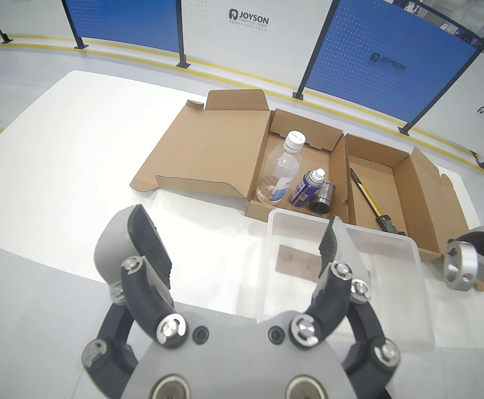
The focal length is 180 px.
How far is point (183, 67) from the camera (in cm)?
217.6
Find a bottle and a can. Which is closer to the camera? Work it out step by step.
Bottle: at (283, 162), depth ~ 31.9 cm
Can: at (320, 204), depth ~ 41.1 cm
Comparison: 31.9 < 41.1
Closer: bottle
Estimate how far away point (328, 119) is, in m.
2.087
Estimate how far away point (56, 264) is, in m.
0.318
